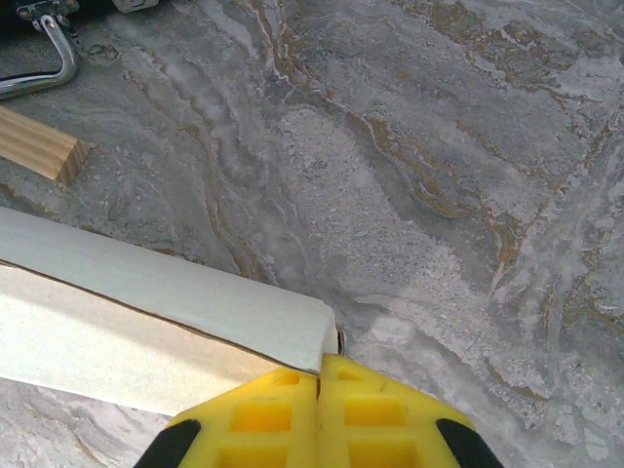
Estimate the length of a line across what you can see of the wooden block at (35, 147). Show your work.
True span ≈ 2.9 cm
Opposite edges: (27, 167), (46, 124)
Span in pixels = sqrt((46 - 27)^2 + (167 - 124)^2) = 47 px
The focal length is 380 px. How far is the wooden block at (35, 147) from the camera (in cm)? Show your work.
Depth = focal length * true span / span in pixels = 380 * 2.9 / 47 = 23.4 cm
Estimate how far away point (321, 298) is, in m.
0.226
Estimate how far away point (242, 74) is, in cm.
25.1
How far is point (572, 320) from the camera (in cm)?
21.7
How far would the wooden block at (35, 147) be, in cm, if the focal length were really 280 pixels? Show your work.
Depth = focal length * true span / span in pixels = 280 * 2.9 / 47 = 17.3 cm
